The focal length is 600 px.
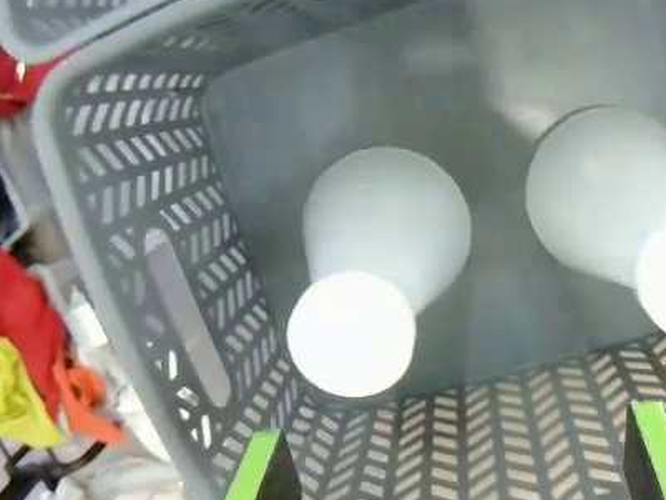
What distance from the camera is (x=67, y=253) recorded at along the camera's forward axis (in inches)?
52.63

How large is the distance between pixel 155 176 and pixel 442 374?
18.6cm

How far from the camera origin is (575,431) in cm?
25.0

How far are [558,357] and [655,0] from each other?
0.197 metres

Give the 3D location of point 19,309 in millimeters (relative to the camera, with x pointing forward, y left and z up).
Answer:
(1214, 700, -127)

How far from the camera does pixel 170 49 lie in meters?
0.210

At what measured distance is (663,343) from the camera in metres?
0.286

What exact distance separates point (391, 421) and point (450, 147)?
0.147m

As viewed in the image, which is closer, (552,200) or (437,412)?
(552,200)

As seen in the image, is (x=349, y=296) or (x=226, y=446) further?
(x=226, y=446)

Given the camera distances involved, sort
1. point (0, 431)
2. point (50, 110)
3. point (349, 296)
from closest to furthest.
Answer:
1. point (349, 296)
2. point (50, 110)
3. point (0, 431)

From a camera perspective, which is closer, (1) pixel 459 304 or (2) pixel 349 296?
(2) pixel 349 296

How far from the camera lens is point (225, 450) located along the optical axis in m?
0.251

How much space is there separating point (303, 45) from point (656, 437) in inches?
9.72

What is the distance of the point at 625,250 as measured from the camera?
0.614 feet

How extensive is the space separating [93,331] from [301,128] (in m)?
1.163

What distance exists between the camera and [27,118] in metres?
1.312

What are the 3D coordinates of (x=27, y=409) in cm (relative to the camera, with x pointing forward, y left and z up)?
(122.2, 70.3, -35.2)

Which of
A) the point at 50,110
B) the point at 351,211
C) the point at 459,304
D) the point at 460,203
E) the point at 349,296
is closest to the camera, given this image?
the point at 349,296

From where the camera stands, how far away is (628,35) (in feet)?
0.845

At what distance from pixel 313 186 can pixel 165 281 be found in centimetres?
9.5

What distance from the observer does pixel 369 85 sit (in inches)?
11.47

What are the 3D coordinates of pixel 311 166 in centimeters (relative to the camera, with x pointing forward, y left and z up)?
(30.9, 1.1, 4.3)
